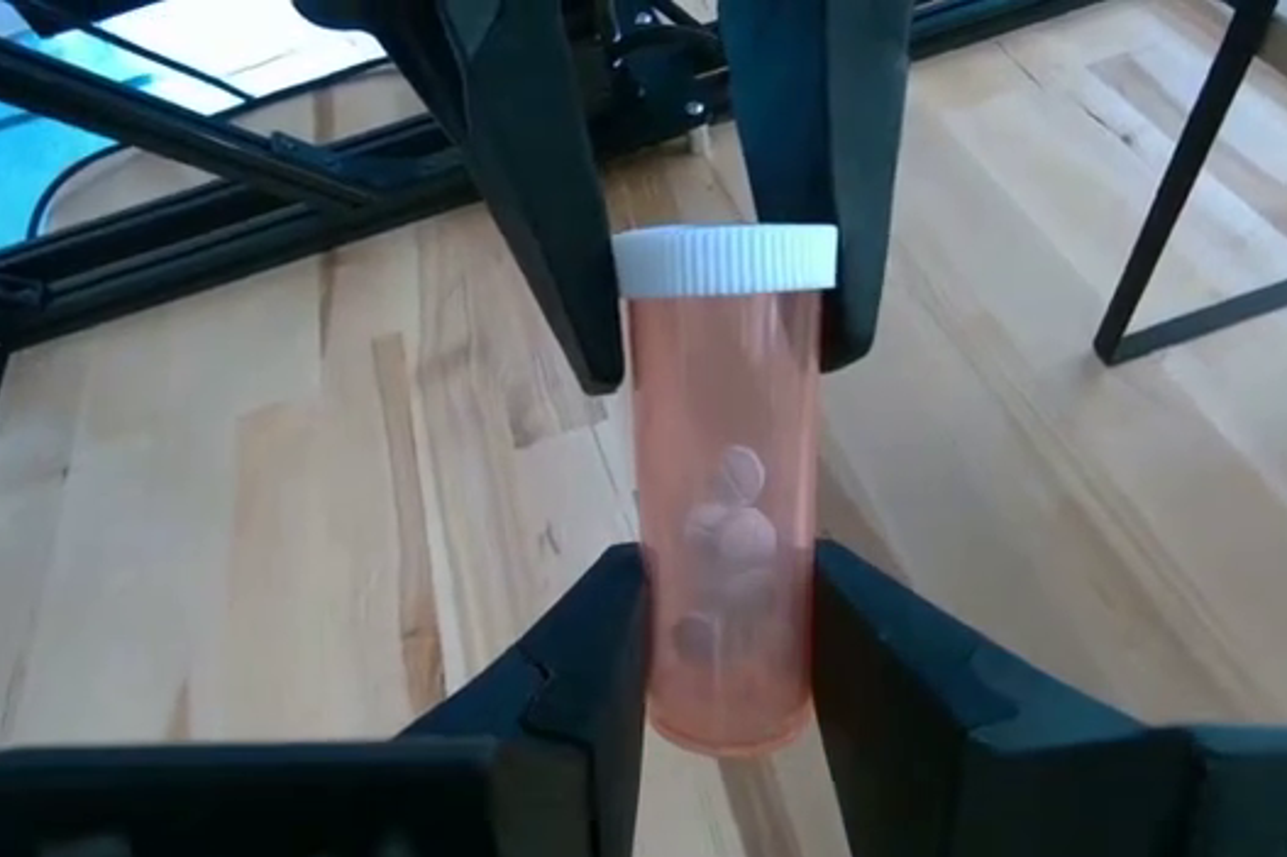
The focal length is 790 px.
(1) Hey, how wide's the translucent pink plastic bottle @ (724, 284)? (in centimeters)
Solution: 2.1 cm
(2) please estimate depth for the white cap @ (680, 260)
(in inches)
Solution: 3.3 in
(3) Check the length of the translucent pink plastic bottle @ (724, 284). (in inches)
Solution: 2.4 in
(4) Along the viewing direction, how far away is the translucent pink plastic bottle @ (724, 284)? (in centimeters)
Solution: 8.5 cm
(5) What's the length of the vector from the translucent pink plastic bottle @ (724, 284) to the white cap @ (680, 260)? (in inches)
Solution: 0.2 in
